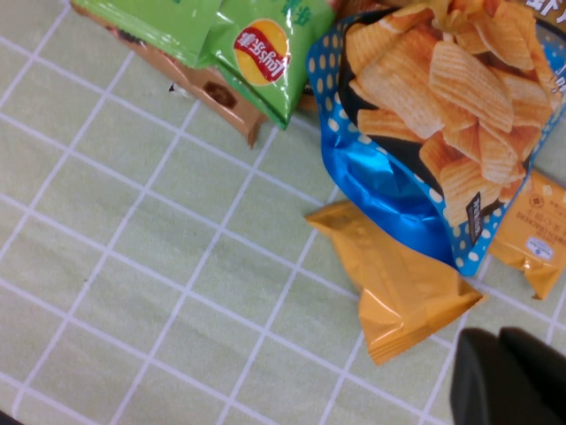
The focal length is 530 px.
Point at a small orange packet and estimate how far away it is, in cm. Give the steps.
Pixel: (413, 294)
Endpoints: (365, 216), (431, 333)
Apparent span = √((431 − 365)² + (333 − 216)²) = 134 px
Actual span ≈ 7.0 cm
Depth = focal length × actual span ÷ apparent span = 530 × 7.0 ÷ 134 = 27.7 cm
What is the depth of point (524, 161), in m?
0.302
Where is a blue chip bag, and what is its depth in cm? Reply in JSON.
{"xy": [451, 88], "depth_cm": 25.6}
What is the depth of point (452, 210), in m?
0.247
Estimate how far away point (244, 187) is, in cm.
31.4
